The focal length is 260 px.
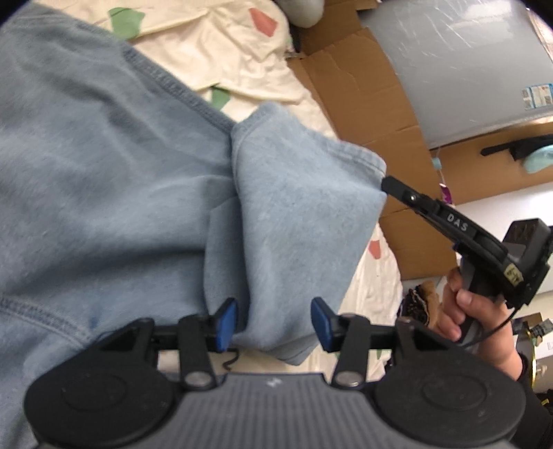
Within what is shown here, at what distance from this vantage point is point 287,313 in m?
0.165

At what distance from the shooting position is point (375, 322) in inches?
21.20

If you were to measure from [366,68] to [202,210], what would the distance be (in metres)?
0.616

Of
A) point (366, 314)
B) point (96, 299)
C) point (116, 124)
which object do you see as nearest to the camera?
point (96, 299)

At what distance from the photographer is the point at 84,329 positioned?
4.70 inches

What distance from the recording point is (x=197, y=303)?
18.6 centimetres

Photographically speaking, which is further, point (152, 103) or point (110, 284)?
point (152, 103)

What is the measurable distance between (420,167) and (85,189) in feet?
2.325

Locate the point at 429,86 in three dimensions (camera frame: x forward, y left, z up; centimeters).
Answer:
(49.0, -41.7, 42.7)

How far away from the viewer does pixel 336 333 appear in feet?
0.352

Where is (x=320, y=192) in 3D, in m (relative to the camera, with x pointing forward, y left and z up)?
(0.192, -0.036, 0.041)

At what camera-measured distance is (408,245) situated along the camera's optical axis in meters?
0.696

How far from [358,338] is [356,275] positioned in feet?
1.408

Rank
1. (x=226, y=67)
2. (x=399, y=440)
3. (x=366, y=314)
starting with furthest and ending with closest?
(x=366, y=314) → (x=226, y=67) → (x=399, y=440)

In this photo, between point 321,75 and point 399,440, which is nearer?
point 399,440

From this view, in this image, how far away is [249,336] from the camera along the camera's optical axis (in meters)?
0.152

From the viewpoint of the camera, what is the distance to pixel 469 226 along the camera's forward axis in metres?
0.169

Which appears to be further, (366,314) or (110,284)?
(366,314)

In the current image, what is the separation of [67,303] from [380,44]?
79.1cm

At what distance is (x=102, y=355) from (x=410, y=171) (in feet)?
2.389

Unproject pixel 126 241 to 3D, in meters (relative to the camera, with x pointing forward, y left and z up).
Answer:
(0.144, 0.093, 0.003)

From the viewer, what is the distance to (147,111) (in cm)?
19.4

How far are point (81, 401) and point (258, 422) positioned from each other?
0.046 metres
